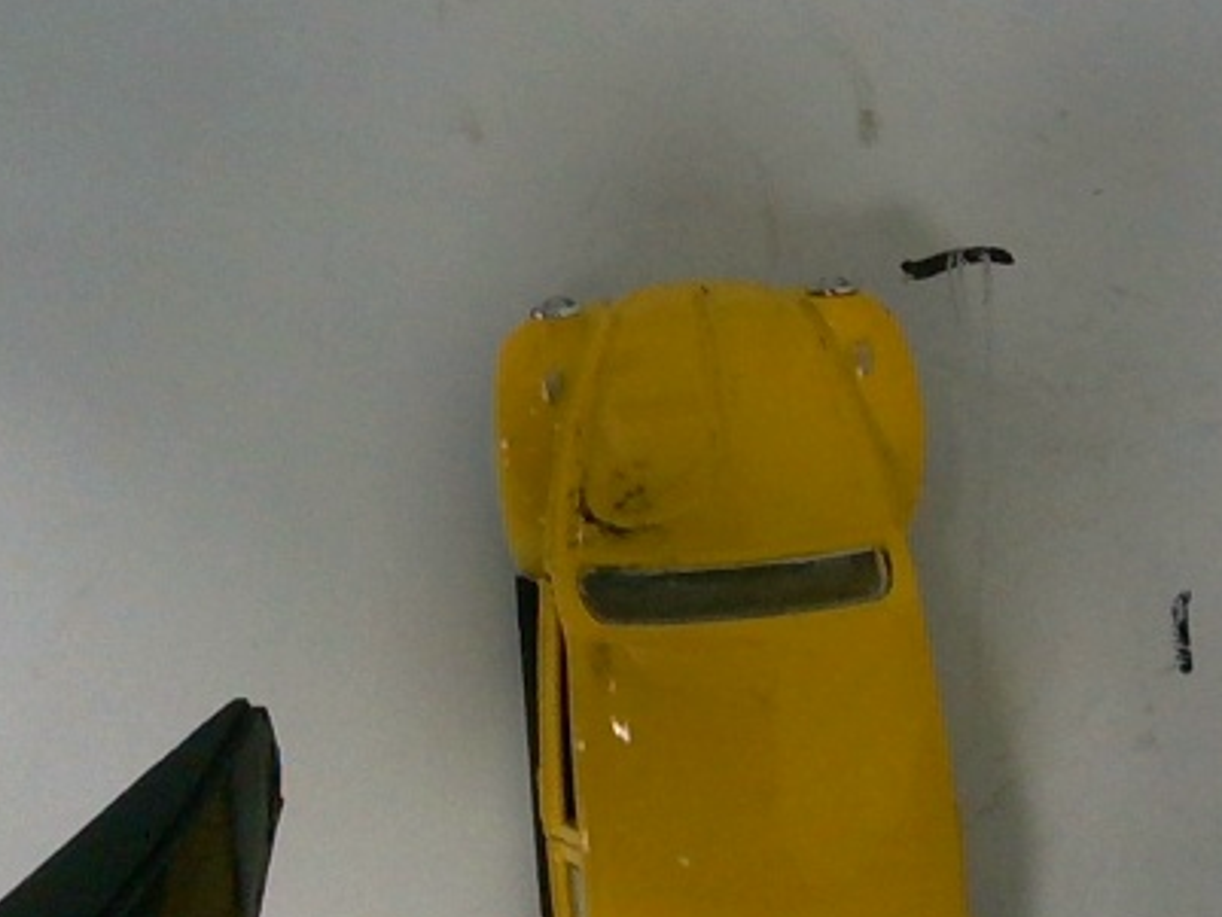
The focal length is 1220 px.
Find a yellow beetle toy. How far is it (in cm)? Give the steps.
Location: (735, 699)
Edge pixels: (531, 742), (941, 708)
Apparent size = sqrt((941 - 531)^2 + (742 - 708)^2) = 411 px
Actual size ≈ 4.0 cm
Depth = focal length * actual size / apparent size = 1220 * 4.0 / 411 = 11.9 cm
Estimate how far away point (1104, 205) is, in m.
0.154
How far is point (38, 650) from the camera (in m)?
0.137
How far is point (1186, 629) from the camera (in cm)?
14.2
